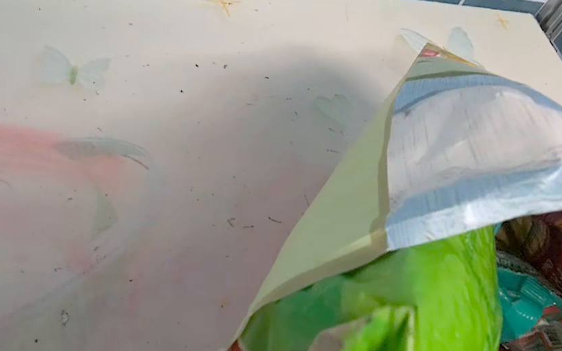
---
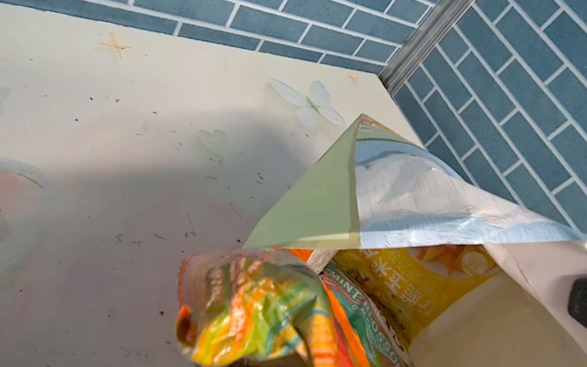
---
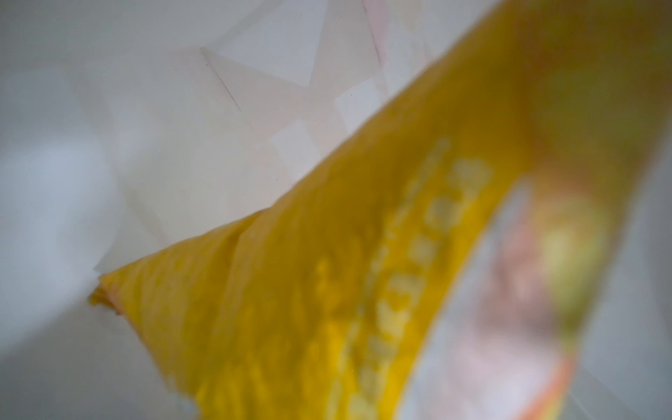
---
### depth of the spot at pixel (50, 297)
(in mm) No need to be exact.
Looks like 131 millimetres.

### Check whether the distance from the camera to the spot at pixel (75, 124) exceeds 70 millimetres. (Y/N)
Y

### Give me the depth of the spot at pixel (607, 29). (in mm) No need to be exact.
Depth: 42 millimetres.

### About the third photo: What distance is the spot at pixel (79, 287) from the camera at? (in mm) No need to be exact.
It's roughly 139 millimetres from the lens.

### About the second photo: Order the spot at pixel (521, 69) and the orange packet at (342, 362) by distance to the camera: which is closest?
The orange packet at (342, 362) is in front.

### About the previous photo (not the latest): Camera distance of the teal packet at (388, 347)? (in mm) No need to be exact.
330 millimetres.

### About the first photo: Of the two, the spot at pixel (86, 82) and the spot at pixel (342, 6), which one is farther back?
the spot at pixel (342, 6)

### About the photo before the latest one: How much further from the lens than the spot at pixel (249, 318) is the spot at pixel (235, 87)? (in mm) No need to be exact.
The gap is 406 millimetres.

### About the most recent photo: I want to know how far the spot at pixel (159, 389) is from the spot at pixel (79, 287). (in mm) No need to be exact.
Roughly 74 millimetres.

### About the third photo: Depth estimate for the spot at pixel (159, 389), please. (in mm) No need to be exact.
The spot at pixel (159, 389) sits about 144 millimetres away.

